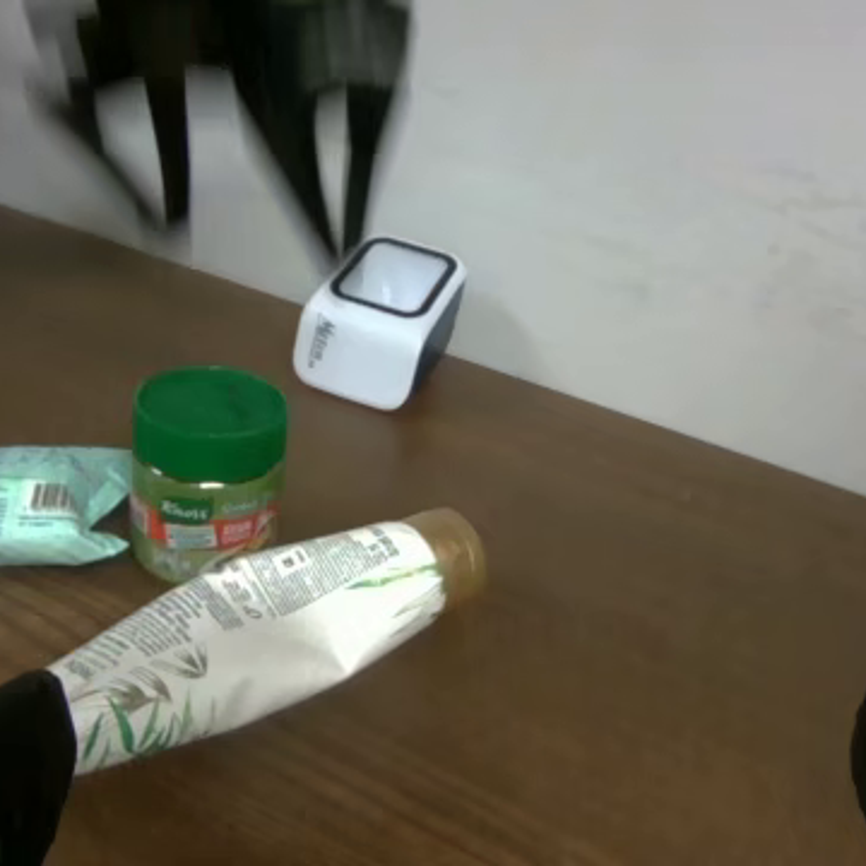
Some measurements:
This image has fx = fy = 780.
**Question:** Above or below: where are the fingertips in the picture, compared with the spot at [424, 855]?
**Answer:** above

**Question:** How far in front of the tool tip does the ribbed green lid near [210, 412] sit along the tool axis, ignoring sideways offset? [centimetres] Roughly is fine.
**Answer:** 23cm

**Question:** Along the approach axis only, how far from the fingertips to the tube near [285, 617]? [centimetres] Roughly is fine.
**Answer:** 17cm

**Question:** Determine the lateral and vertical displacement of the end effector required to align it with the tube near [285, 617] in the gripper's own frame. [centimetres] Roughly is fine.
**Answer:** left by 7cm / down by 12cm

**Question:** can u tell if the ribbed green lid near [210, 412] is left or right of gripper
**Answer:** left

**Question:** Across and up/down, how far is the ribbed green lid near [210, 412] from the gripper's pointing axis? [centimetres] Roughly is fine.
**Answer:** left by 11cm / down by 6cm

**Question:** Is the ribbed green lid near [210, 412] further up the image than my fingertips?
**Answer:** yes

